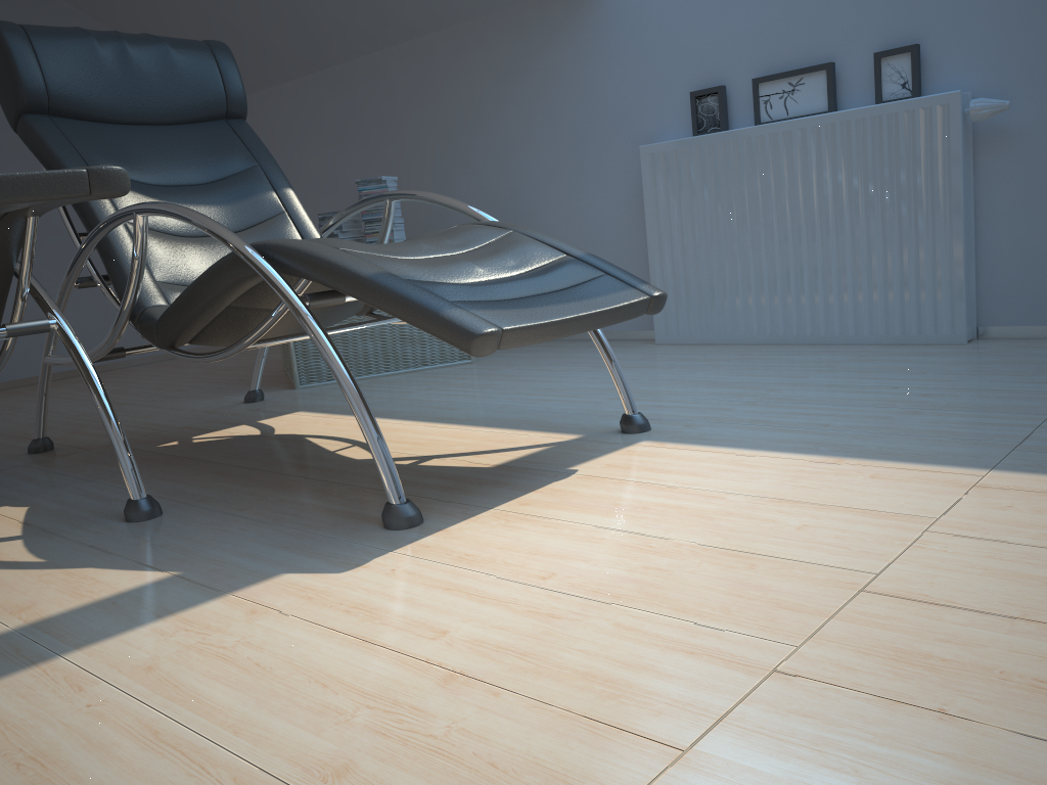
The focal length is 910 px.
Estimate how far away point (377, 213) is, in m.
3.745
